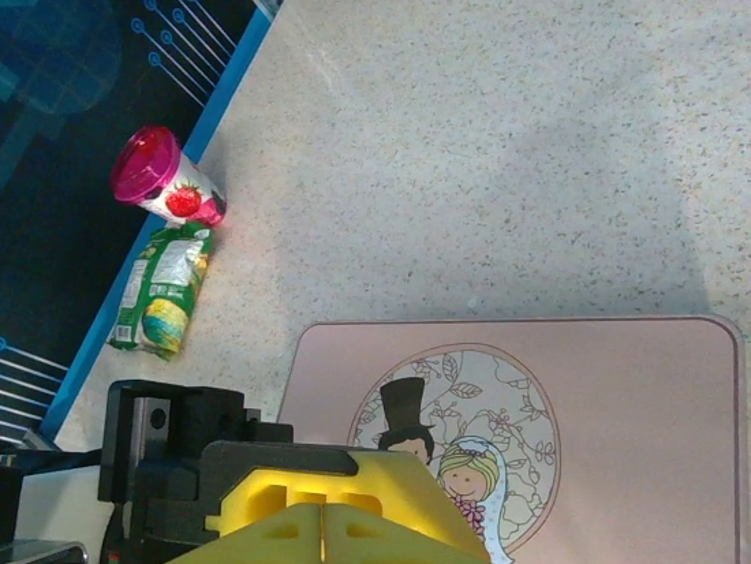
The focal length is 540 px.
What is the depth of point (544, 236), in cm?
38.8
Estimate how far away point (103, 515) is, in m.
0.156
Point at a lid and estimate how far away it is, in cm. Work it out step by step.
Pixel: (148, 160)
Endpoints: (112, 187), (173, 139)
Size in the image = √((173 − 112)² + (187 − 139)²) = 78 px
Physical size ≈ 8.8 cm
Depth = focal length × physical size / size in the image = 540 × 8.8 / 78 = 60.9 cm
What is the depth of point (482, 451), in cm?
26.6
